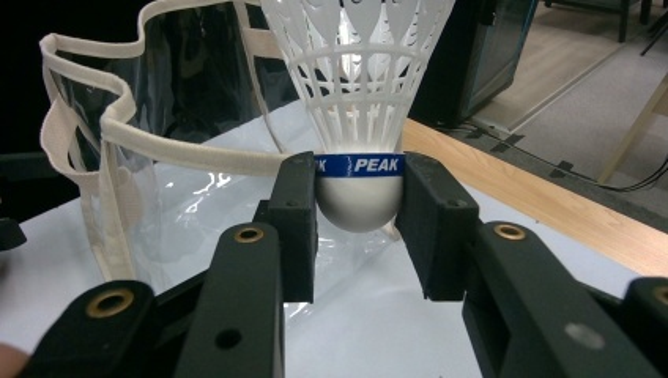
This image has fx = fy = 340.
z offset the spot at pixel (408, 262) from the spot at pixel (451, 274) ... 252mm.
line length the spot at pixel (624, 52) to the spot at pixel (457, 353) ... 3115mm.
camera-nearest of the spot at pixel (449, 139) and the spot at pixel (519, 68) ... The spot at pixel (449, 139).
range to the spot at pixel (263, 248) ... 69mm.
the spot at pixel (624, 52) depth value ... 2418mm.
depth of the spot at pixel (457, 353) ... 270mm.
